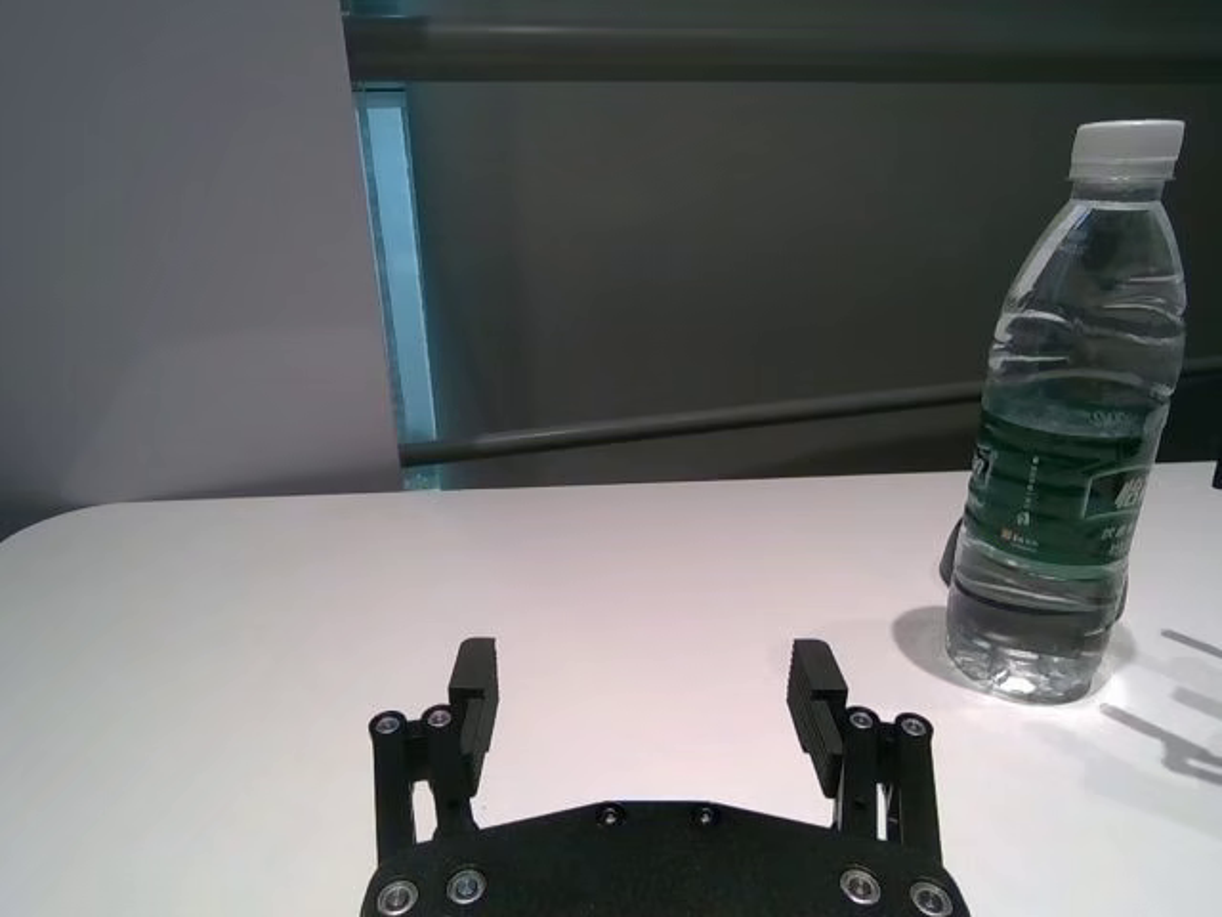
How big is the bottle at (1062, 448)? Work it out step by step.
True span ≈ 22.1 cm
Edge pixels: (1003, 694), (1143, 120)
Span in pixels = √((1143 - 1003)² + (694 - 120)²) = 591 px
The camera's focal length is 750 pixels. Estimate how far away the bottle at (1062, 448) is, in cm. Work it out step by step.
Depth = focal length × true span / span in pixels = 750 × 22.1 / 591 = 28.0 cm
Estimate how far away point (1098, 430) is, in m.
0.27
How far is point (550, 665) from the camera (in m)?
0.34
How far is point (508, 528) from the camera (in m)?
0.47
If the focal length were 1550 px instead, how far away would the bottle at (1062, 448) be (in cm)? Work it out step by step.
Depth = focal length × true span / span in pixels = 1550 × 22.1 / 591 = 58.0 cm
